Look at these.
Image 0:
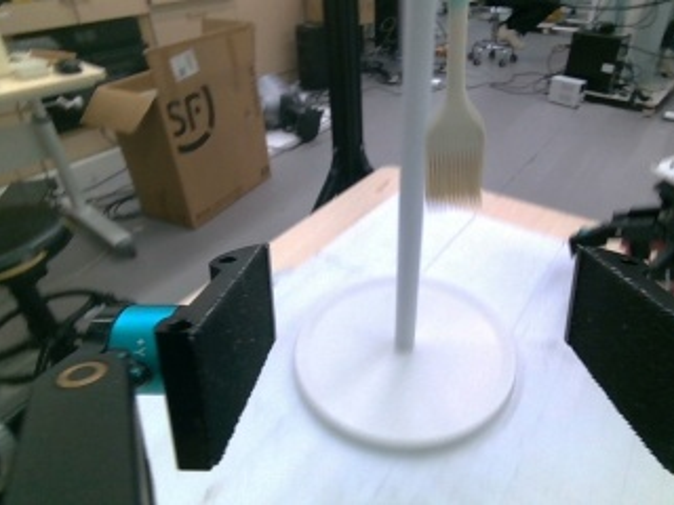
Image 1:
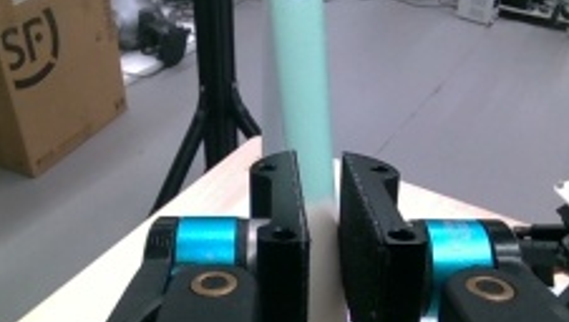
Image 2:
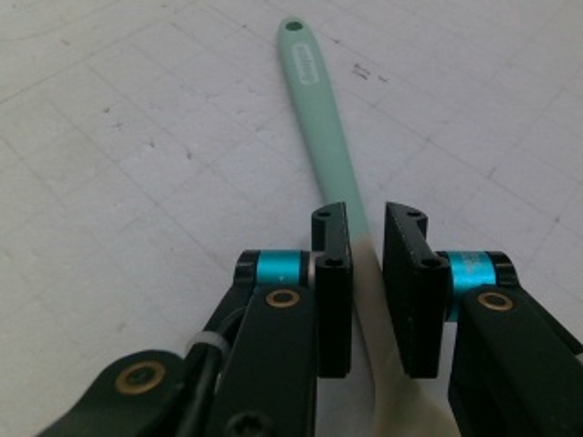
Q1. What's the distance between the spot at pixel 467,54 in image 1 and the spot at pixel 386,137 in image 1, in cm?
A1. ~95.3 centimetres

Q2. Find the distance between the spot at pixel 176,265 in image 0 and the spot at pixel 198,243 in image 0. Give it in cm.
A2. About 15.0 centimetres.

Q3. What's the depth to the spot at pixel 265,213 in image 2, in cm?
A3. About 12.0 centimetres.

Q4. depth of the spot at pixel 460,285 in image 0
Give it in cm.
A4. Estimated at 51.5 centimetres.

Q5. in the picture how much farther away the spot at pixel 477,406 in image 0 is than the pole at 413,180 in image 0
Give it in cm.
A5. 6.1 centimetres behind.

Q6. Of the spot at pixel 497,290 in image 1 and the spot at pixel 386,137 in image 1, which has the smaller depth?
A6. The spot at pixel 497,290 in image 1, it seems.

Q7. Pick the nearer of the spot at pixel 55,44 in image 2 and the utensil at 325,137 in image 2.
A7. The utensil at 325,137 in image 2, I think.

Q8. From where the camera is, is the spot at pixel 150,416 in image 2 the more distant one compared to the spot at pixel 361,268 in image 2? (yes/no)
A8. no

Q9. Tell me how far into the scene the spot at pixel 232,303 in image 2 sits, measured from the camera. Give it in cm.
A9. The camera is 7.7 centimetres from the spot at pixel 232,303 in image 2.

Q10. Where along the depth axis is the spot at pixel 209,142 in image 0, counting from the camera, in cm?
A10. It's 175.6 centimetres away.

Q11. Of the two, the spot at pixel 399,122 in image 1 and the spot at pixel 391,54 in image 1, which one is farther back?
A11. The spot at pixel 391,54 in image 1 is the more distant one.

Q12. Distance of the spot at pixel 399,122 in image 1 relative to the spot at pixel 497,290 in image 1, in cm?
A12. Around 212.2 centimetres, point to point.

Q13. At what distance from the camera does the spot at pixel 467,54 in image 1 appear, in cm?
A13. 271.8 centimetres, roughly.

